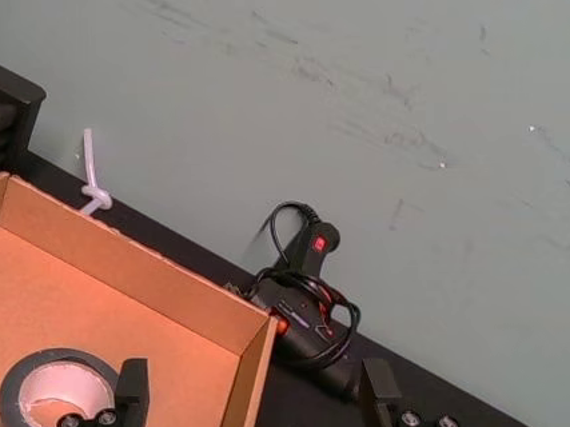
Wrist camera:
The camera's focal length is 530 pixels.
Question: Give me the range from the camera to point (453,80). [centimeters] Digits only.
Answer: 36.8

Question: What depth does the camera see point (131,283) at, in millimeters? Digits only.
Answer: 336

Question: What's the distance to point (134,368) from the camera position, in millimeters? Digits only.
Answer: 167

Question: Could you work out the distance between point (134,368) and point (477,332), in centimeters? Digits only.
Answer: 34.2

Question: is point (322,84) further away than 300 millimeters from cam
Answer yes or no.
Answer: Yes.

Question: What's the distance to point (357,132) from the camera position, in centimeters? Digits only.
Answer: 39.0

